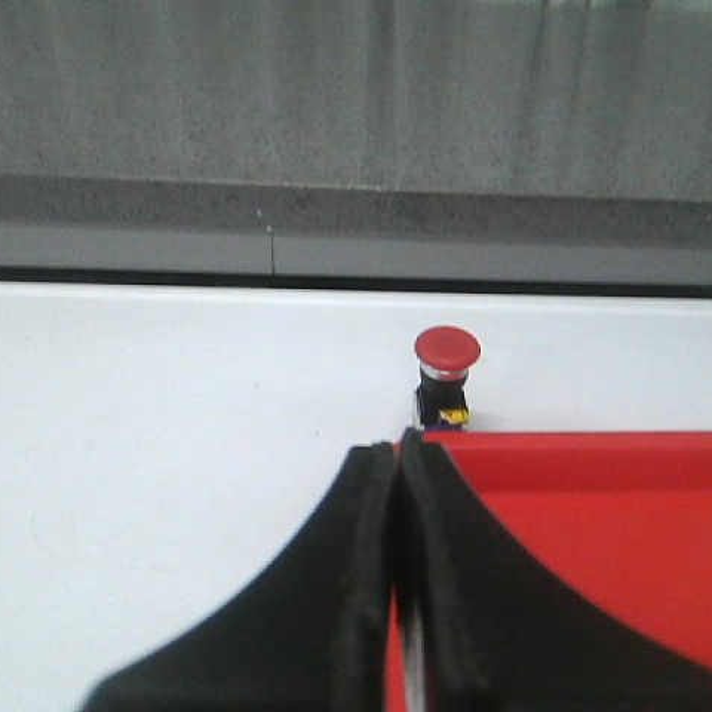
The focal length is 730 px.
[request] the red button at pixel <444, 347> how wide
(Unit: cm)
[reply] 3.7 centimetres
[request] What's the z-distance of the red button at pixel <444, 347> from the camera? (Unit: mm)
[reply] 421 millimetres
